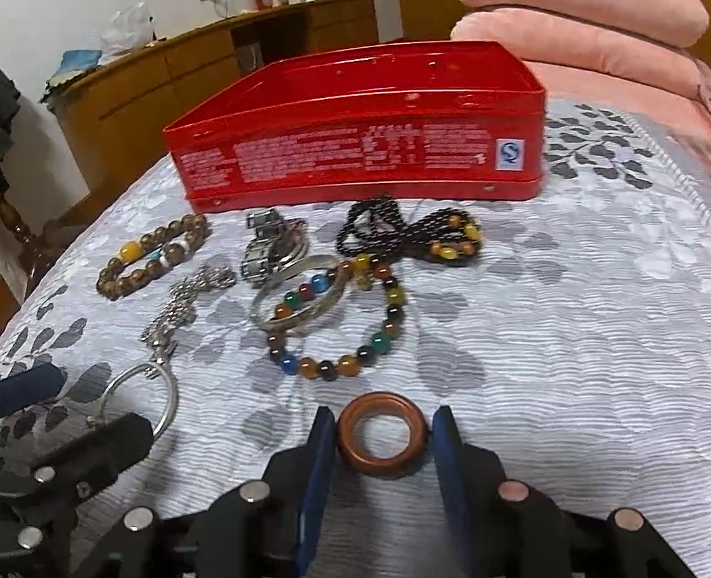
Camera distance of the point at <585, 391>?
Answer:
12.2 centimeters from the camera.
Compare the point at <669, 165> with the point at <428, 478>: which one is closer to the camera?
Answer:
Closer: the point at <428, 478>
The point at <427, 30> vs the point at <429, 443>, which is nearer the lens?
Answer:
The point at <429, 443> is the nearer one.
